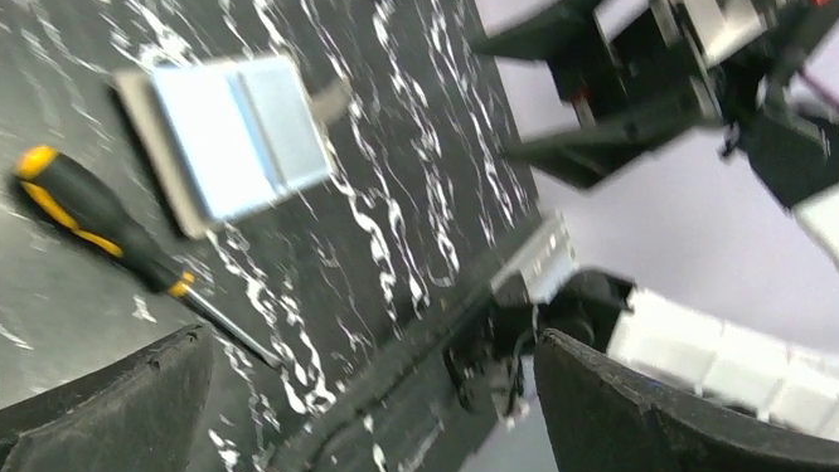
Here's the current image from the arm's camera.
gap fingertips the black-and-yellow screwdriver at (76, 198) (mm):
198
